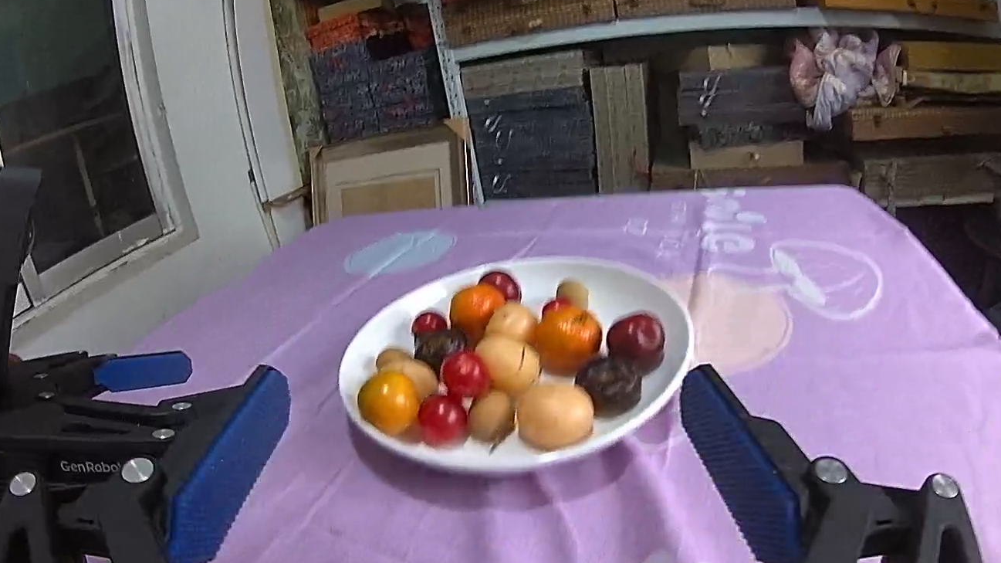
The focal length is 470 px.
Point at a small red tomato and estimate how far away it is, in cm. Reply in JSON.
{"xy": [465, 375], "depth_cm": 27.3}
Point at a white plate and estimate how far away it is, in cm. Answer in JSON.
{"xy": [620, 291], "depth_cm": 38.6}
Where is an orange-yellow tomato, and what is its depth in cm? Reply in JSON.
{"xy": [388, 399], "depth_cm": 26.5}
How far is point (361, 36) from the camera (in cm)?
164.8
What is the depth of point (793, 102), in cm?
107.9
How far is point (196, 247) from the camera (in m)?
1.349
